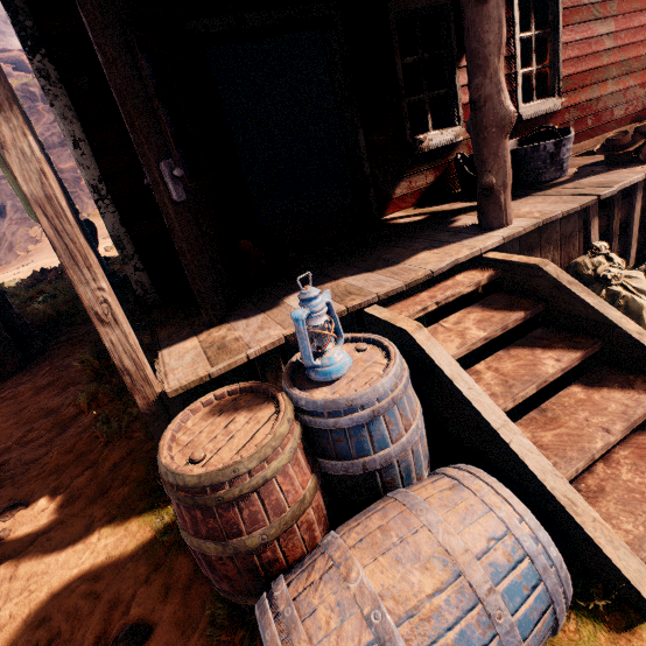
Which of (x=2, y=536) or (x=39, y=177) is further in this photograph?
(x=2, y=536)

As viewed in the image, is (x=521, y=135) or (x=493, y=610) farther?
(x=521, y=135)

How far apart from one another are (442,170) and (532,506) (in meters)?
4.34

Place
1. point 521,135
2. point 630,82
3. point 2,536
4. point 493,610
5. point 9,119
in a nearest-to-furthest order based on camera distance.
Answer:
point 493,610 < point 9,119 < point 2,536 < point 521,135 < point 630,82

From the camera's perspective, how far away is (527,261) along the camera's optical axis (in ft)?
8.80

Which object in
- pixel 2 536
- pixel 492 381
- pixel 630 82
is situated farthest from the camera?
pixel 630 82

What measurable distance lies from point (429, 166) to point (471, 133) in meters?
1.92

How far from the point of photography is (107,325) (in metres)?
2.01

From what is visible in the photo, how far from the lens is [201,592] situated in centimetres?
199

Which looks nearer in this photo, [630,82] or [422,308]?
[422,308]

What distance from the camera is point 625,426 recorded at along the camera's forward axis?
2023 mm

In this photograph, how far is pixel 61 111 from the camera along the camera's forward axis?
9.92 ft

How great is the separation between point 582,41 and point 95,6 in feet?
22.0

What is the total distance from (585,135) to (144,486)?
25.6 ft

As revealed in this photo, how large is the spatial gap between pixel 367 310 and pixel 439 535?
1.50m

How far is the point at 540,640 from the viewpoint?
4.34 feet

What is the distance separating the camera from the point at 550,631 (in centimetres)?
138

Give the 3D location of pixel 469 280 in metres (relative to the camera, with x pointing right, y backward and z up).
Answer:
(1.10, -2.83, 0.33)

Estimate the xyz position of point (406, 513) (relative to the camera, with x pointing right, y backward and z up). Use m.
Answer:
(0.32, -1.47, -0.72)

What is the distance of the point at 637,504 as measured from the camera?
182 cm

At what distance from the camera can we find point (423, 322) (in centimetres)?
300

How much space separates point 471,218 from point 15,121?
3.57m

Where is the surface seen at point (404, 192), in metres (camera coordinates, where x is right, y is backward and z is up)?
(1.05, -4.82, 1.70)
